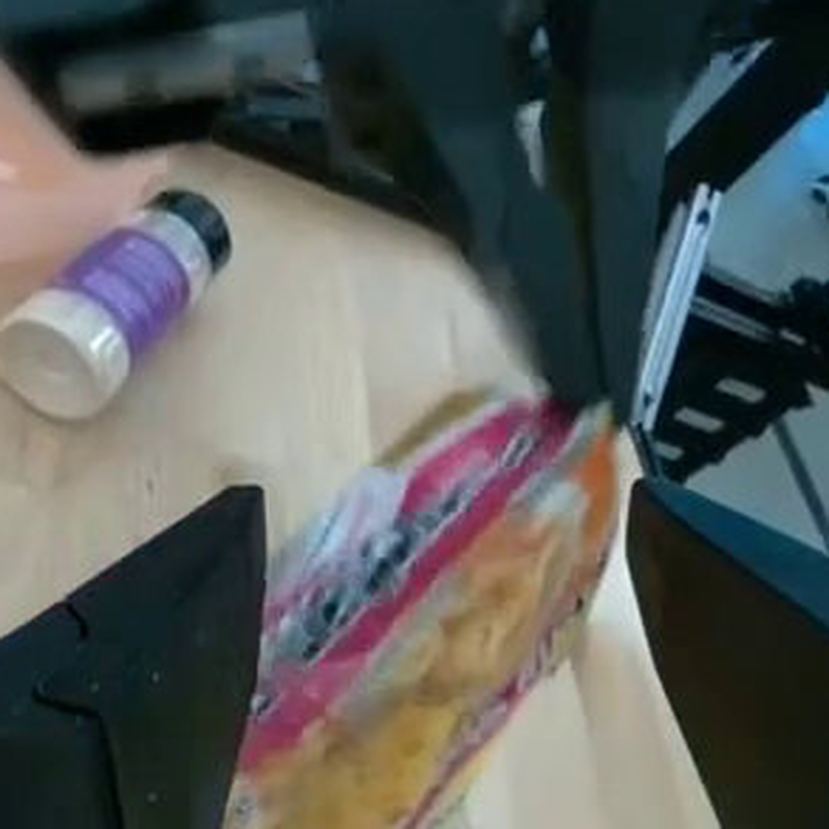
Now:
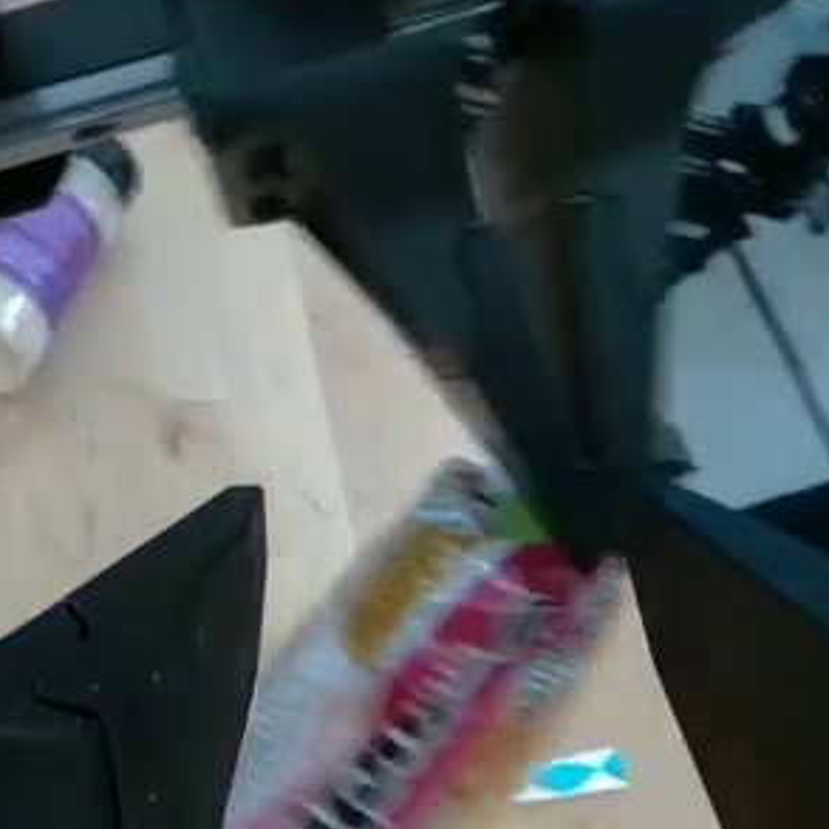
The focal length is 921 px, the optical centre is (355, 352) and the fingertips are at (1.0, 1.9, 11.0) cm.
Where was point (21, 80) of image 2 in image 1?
[204, 17]
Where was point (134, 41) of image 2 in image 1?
[282, 0]
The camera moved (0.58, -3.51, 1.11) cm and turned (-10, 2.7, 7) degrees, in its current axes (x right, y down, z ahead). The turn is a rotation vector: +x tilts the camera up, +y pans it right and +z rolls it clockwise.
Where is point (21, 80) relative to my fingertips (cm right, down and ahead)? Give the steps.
Same point in image 1: (204, 17)
Lens distortion: small
With the camera's turn undone = (204, 17) rotated by (10, -2.7, -7) degrees = (90, -157)
Disparity in y = -157 − 80 = -237 px
Pixels from centre = -157 − 352 = -509 px
Depth = (focal length × move down − pixels from centre × move ahead) ÷ disparity = (921 × (-3.51) − (-509) × 1.11) ÷ (-237) = (-3232.71 − (-564.99)) ÷ (-237) = -2667.72 ÷ (-237) = 11.3 cm
Right of the camera = (x − centre x) × depth ÷ focal length = (21 − 355) × 11.3 ÷ 921 = -4.1 cm
Down from the camera = (y − centre y) × depth ÷ focal length = (80 − 352) × 11.3 ÷ 921 = -3.3 cm
From the fingertips = (right, down, depth) − fingertips = (-4.1, -3.3, 11.3) − (1.0, 1.9, 11.0) = (-5.1, -5.2, 0.3) cm
Between the fingers? no
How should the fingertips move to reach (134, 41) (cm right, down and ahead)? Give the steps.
Same point in image 1: (282, 0)
Lens distortion: small
With the camera's turn undone = (282, 0) rotated by (10, -2.7, -7) degrees = (173, -186)
Disparity in y = -186 − 41 = -227 px
Pixels from centre = -186 − 352 = -538 px
Depth = (focal length × move down − pixels from centre × move ahead) ÷ disparity = (921 × (-3.51) − (-538) × 1.11) ÷ (-227) = (-3232.71 − (-597.18)) ÷ (-227) = -2635.53 ÷ (-227) = 11.6 cm
Right of the camera = (x − centre x) × depth ÷ focal length = (134 − 355) × 11.6 ÷ 921 = -2.8 cm
Down from the camera = (y − centre y) × depth ÷ focal length = (41 − 352) × 11.6 ÷ 921 = -3.9 cm
From the fingertips = (right, down, depth) − fingertips = (-2.8, -3.9, 11.6) − (1.0, 1.9, 11.0) = (-3.8, -5.8, 0.6) cm
Between the fingers? no
